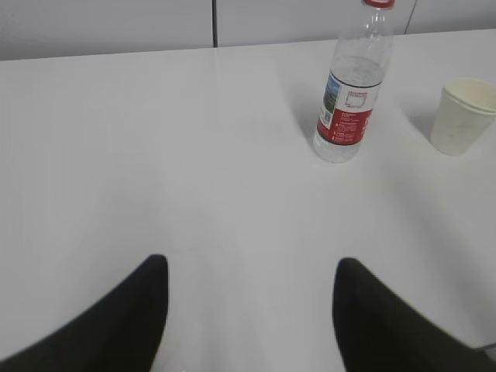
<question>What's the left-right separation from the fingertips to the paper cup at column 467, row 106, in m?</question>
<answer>right: 0.259</answer>
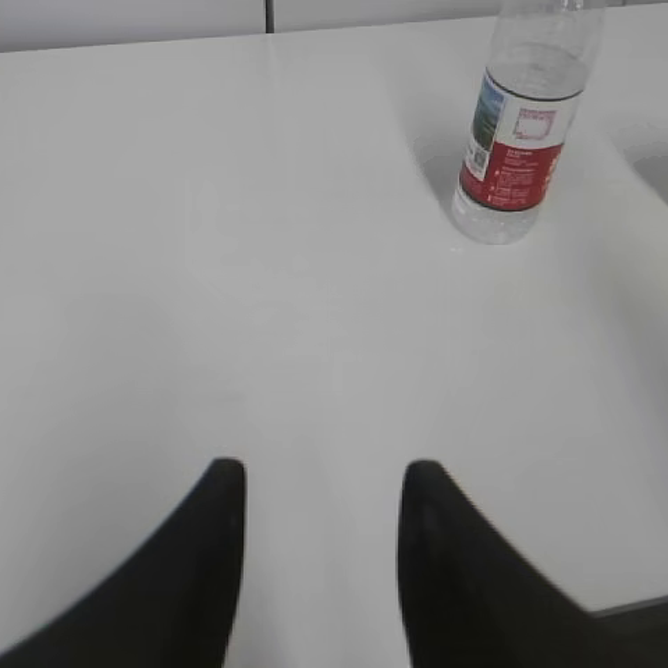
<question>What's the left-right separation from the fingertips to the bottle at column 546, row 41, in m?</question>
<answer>right: 0.124</answer>
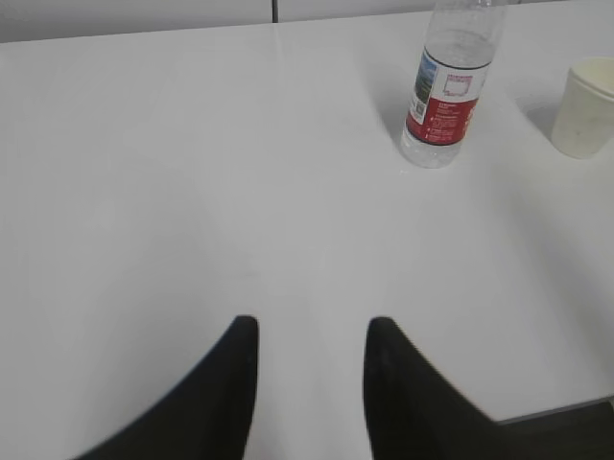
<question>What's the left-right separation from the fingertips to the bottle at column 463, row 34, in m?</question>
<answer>right: 0.123</answer>
